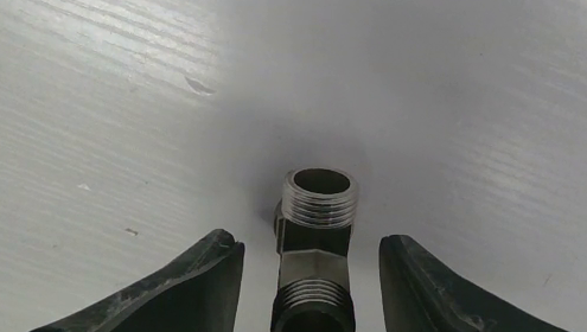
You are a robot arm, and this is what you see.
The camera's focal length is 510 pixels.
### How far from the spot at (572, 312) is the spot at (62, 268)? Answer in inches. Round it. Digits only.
7

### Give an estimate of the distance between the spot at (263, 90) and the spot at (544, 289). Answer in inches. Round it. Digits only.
5

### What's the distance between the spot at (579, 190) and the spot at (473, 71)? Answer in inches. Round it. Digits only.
2

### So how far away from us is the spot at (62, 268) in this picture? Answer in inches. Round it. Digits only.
7

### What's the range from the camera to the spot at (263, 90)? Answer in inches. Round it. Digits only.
6

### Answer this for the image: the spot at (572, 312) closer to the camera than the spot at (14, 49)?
nope

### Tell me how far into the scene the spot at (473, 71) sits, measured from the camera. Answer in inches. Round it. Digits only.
6

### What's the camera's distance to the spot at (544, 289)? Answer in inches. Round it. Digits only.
7

